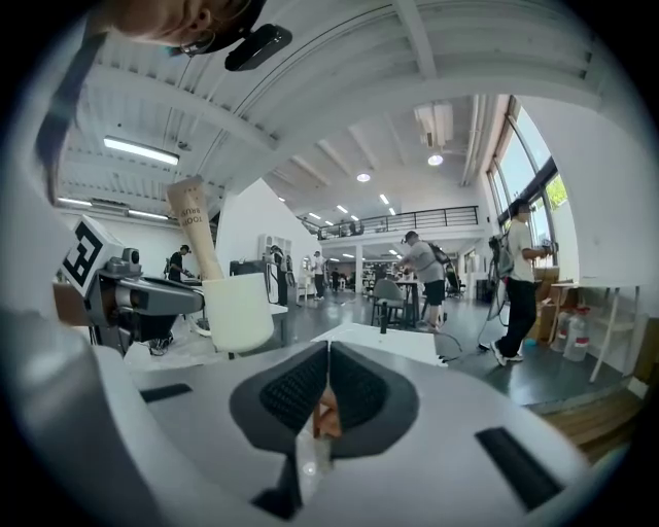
distance camera to the point at (459, 229) (feet): 16.5
distance camera to the point at (300, 250) (feet): 17.1
distance camera to the cup near (238, 308) (feet): 0.6
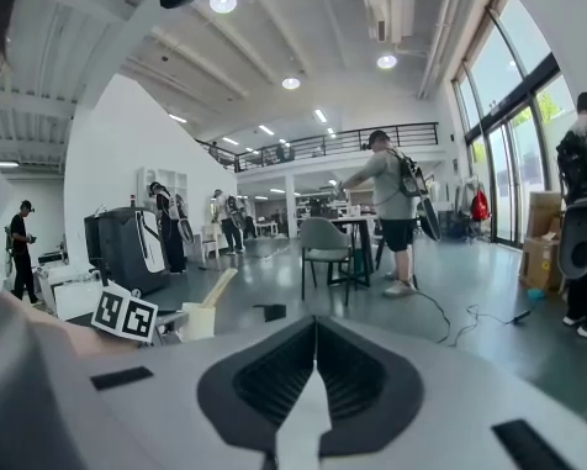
distance camera to the point at (485, 267) (feet): 5.6
distance camera to the point at (350, 93) (feet): 17.5
distance camera to the point at (344, 142) (feet): 19.1
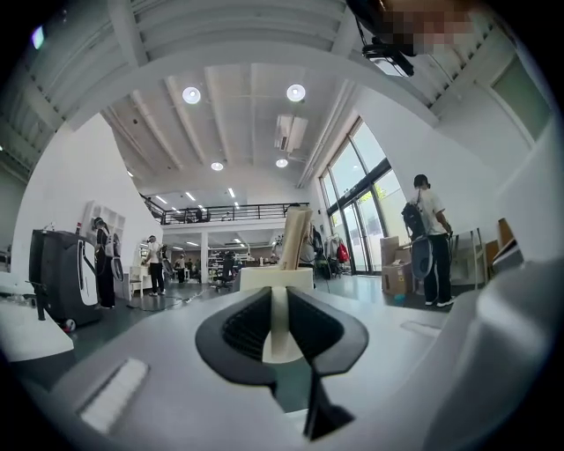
distance camera to the point at (186, 203) (feet): 24.3
distance camera to the point at (254, 168) (feet): 23.2
distance camera to the point at (354, 210) (feet): 12.9
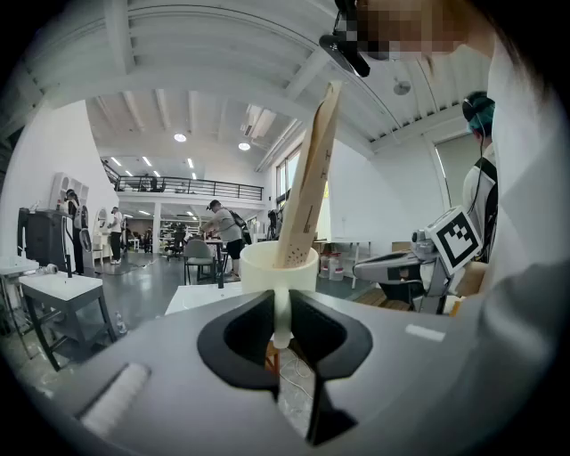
distance camera to the point at (206, 133) (feet): 18.5
distance camera to the point at (193, 196) (feet): 18.7
distance camera to the point at (369, 118) (feet): 5.1
